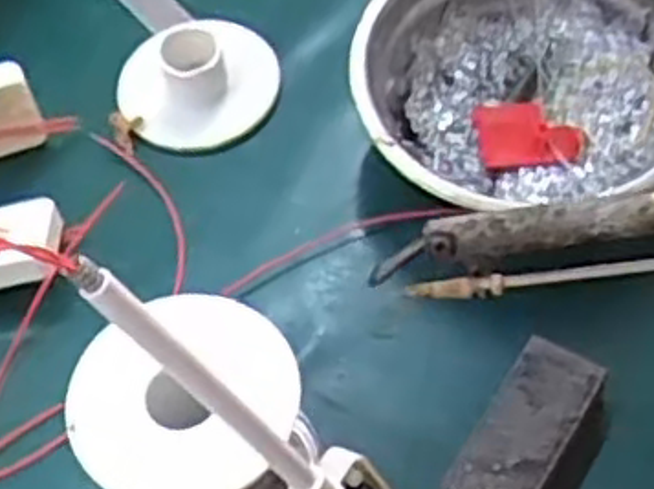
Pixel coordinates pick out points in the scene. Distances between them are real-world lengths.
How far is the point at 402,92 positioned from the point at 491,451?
0.155m

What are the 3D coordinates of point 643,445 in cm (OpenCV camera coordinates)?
(10.5, 6.7, 36.1)

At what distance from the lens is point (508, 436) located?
34.5cm

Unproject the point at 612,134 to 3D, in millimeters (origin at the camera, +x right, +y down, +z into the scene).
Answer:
(107, -41, 419)

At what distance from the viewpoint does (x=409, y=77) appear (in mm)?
436

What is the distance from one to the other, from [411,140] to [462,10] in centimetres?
5.9

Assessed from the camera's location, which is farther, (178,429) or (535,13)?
(535,13)

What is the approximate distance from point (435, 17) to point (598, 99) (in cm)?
7.1

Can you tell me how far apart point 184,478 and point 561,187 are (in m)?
0.187

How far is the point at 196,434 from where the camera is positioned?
0.301 meters

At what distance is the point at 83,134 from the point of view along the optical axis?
449 millimetres

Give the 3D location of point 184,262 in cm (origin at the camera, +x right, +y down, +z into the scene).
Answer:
(-5.4, 0.7, 41.9)

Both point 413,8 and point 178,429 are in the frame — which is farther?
point 413,8

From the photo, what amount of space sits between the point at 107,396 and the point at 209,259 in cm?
11.9

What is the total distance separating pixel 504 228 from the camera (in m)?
0.328

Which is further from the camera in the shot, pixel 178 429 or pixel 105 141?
pixel 105 141

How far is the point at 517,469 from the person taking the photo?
33.8 centimetres

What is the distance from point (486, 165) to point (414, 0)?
0.071m

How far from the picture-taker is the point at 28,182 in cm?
45.8

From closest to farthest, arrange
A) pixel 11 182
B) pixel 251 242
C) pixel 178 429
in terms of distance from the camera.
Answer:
pixel 178 429
pixel 251 242
pixel 11 182

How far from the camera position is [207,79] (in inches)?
17.58

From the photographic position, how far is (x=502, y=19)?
44.3 cm

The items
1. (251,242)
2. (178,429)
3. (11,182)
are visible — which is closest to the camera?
(178,429)
